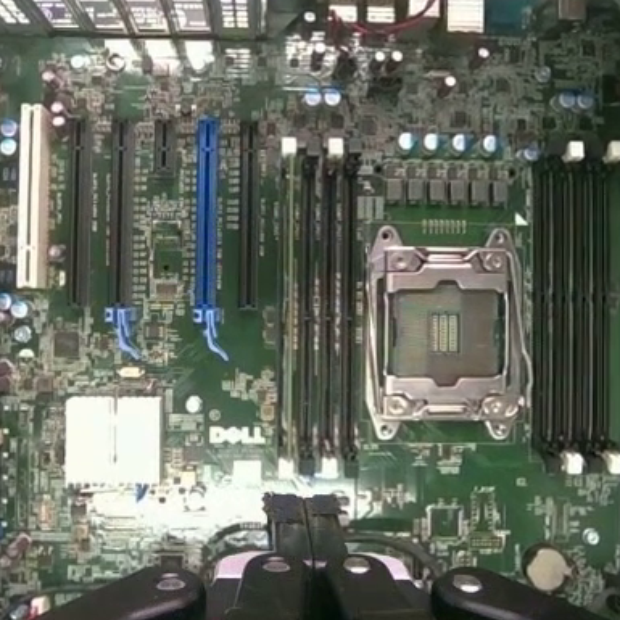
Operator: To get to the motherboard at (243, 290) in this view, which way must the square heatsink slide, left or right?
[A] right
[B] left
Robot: A
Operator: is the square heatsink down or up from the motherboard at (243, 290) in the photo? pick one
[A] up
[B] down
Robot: B
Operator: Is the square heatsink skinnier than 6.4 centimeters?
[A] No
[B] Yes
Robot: B
